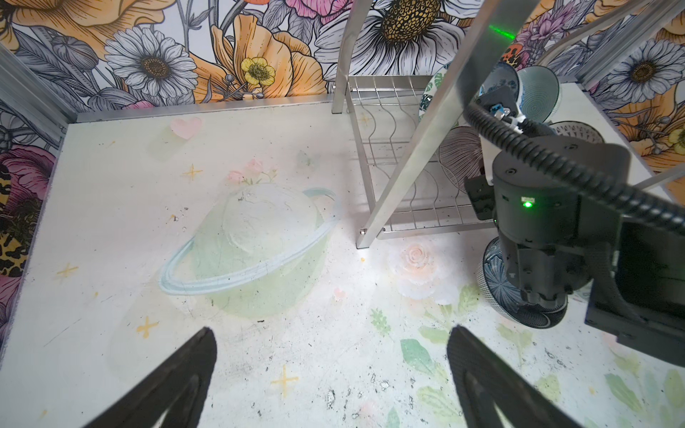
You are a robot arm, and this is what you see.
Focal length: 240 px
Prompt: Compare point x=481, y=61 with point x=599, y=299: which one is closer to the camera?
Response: point x=481, y=61

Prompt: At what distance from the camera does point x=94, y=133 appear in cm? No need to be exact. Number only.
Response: 41

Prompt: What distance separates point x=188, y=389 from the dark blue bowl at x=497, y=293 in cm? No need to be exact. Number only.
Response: 40

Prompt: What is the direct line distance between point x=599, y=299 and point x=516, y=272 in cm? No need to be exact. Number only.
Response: 5

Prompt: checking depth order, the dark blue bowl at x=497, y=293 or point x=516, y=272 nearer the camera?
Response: point x=516, y=272

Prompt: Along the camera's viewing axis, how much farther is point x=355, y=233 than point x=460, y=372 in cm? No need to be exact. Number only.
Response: 29

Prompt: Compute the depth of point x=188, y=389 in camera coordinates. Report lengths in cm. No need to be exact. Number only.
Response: 8

